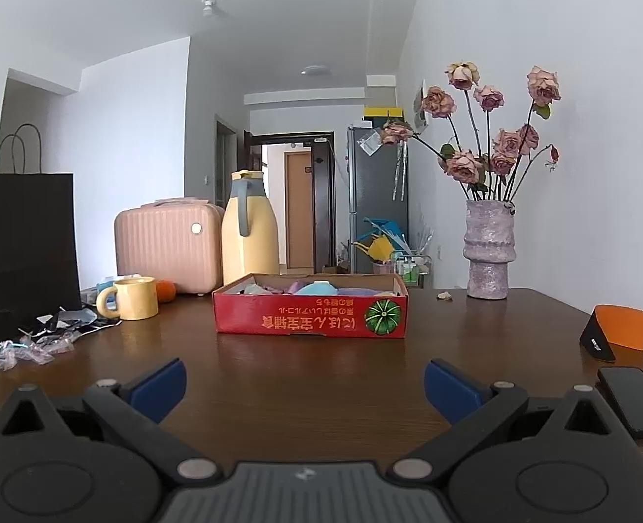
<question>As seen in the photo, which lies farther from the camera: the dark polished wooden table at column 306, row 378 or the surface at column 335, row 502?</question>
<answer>dark polished wooden table at column 306, row 378</answer>
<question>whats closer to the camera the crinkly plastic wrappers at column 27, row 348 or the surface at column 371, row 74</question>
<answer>crinkly plastic wrappers at column 27, row 348</answer>
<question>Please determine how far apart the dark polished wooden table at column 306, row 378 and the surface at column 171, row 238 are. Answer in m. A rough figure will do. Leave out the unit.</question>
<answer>0.60</answer>
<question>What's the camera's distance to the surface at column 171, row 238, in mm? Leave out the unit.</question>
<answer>870</answer>
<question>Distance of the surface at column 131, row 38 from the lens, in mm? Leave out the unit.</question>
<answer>2580</answer>
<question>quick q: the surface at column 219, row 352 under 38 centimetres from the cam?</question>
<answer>no</answer>
